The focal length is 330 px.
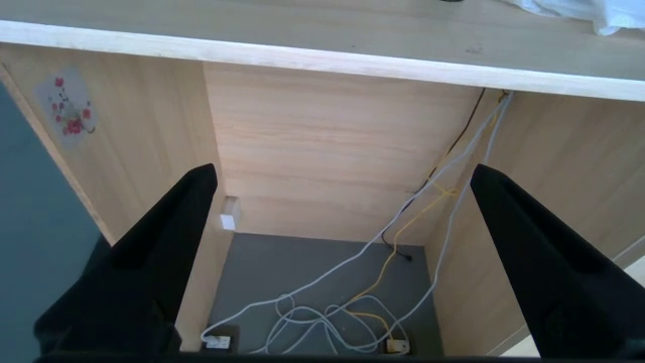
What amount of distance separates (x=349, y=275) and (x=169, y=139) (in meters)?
0.752

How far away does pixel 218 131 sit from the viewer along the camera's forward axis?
0.897m

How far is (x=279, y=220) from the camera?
1.173 metres

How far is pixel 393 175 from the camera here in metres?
1.009

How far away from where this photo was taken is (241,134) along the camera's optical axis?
90.5 centimetres

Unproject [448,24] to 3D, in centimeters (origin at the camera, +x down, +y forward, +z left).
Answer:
(-16.4, 33.1, -12.3)

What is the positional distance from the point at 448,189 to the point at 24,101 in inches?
38.27

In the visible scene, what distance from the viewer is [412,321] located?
107.8cm

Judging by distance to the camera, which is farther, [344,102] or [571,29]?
[344,102]

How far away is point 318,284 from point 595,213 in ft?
2.602

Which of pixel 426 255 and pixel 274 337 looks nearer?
pixel 274 337

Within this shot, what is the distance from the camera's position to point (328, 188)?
1.050m

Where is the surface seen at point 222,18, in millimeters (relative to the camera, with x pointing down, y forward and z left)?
(-145, 281, 87)

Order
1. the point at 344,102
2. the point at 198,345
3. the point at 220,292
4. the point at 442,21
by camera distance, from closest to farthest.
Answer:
the point at 442,21 < the point at 344,102 < the point at 198,345 < the point at 220,292

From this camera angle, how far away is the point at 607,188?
529mm

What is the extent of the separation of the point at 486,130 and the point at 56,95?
851mm

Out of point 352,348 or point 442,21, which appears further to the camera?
point 352,348

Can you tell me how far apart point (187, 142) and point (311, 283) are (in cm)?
63.6

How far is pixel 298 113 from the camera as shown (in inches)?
33.66

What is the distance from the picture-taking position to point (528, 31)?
33.6cm

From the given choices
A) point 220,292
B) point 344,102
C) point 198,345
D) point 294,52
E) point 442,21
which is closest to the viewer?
point 294,52

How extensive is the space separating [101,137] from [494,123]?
811 mm

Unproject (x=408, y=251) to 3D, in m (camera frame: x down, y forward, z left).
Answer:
(0.226, 1.220, -0.304)
